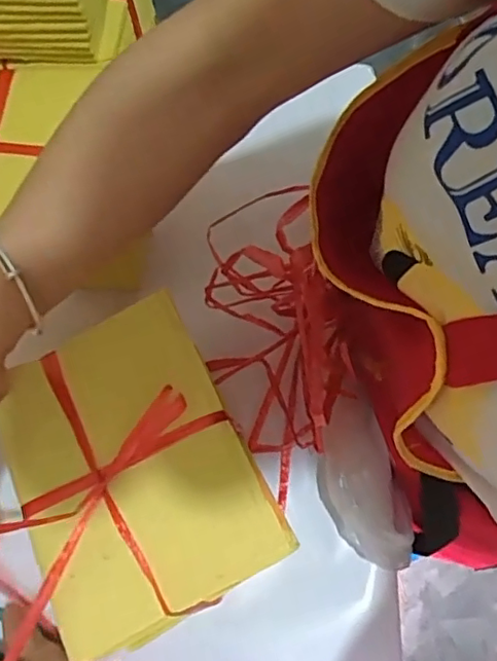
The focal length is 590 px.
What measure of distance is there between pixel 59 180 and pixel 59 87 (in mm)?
160

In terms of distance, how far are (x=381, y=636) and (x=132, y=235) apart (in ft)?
1.038

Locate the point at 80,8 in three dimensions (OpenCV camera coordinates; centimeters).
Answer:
(-10.6, -20.5, 36.2)

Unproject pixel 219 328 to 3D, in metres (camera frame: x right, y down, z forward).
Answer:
(-0.023, -0.004, 0.481)

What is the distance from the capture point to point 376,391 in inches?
16.19

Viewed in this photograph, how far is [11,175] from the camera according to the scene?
0.381m

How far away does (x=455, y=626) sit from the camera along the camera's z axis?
3.976ft

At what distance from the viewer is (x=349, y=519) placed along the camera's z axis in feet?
1.320

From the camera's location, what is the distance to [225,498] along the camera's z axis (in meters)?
0.303

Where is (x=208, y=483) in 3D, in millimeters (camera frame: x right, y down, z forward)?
(-20, 76, 306)

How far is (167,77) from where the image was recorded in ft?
0.849

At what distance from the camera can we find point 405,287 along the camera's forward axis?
24.6 centimetres

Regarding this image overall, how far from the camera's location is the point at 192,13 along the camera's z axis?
25.7cm

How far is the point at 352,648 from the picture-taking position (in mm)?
411
